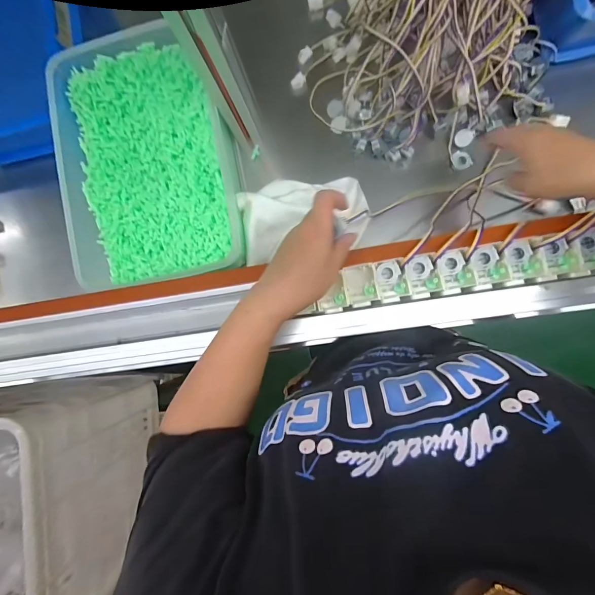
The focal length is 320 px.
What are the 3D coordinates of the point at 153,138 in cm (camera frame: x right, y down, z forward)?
(-23.1, -25.5, 52.0)

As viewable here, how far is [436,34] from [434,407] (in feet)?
1.439

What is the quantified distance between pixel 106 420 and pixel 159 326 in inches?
8.33

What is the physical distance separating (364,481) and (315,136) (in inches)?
25.50

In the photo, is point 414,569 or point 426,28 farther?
point 426,28

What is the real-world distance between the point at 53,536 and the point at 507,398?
600 mm

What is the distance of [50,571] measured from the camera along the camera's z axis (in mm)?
439

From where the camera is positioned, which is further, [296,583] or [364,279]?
[364,279]

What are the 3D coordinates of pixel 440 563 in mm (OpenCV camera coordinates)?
(71, 133, 162)

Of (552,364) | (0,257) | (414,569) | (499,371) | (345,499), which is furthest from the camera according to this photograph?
(552,364)

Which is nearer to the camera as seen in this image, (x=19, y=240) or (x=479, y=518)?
(x=479, y=518)

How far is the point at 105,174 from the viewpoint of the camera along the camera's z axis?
1.704 feet

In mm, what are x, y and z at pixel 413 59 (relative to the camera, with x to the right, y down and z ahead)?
(150, -308, 420)

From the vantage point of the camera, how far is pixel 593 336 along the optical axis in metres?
0.854

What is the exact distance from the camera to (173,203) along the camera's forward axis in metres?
0.505

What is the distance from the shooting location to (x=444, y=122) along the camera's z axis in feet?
1.619

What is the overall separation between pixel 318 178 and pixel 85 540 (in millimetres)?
762

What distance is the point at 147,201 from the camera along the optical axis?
0.515 meters

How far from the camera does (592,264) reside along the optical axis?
1.157 feet

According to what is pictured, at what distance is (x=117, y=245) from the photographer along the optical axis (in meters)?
0.518

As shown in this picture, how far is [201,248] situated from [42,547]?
1.501 feet

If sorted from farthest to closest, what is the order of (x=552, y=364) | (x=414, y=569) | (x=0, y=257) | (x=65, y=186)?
(x=552, y=364) → (x=0, y=257) → (x=65, y=186) → (x=414, y=569)

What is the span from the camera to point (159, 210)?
508mm
